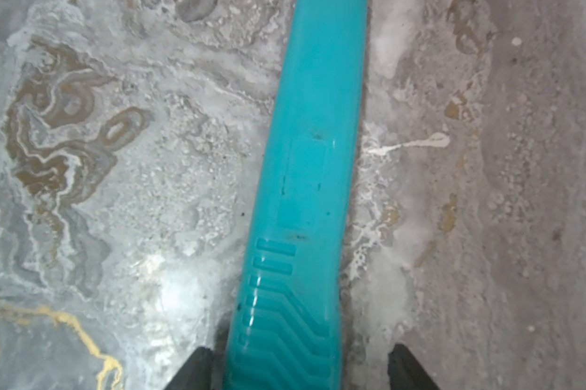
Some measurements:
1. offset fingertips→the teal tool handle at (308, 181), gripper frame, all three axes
Right by 0.4 cm, up by 4.6 cm and forward by 2.3 cm.
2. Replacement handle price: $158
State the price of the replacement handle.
$158
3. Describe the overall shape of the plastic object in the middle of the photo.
Long and narrow, wider near the bottom
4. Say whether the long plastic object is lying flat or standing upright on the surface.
It is lying flat on the surface.
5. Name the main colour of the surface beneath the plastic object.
The surface is mostly grey.
